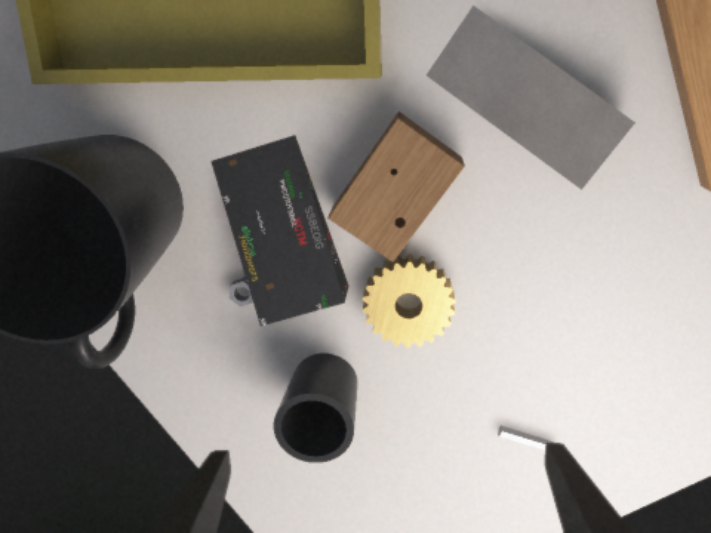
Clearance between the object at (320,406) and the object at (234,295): 54 millimetres
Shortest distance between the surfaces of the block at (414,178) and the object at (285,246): 8 millimetres
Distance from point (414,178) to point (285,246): 93 millimetres
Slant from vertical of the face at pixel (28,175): 5 deg
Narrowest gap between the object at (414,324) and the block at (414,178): 6 millimetres
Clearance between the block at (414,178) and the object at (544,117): 26 millimetres
